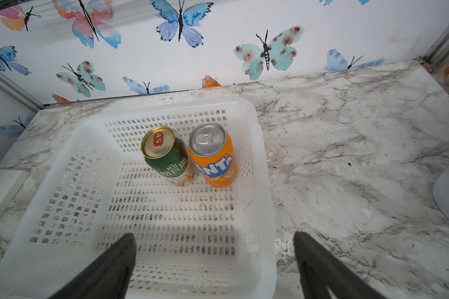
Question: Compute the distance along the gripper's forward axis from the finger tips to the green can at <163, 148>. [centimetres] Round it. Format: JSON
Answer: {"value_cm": 15}

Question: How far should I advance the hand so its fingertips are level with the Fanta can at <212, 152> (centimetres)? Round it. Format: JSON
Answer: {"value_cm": 13}

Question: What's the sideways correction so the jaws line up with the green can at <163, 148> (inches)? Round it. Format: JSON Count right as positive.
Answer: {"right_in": -3}

